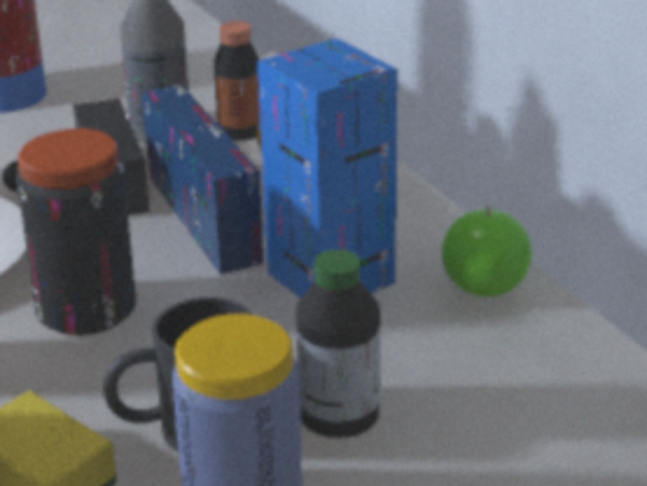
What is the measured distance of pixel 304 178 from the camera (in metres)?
1.00

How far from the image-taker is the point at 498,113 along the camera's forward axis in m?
1.48

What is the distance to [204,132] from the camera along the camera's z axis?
44.41 inches

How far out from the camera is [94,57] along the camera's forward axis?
1499mm

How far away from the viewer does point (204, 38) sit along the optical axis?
1541mm

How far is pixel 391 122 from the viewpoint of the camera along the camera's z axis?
1005 mm

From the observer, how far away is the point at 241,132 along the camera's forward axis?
4.282 feet

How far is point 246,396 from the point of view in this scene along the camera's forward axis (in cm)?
77.6
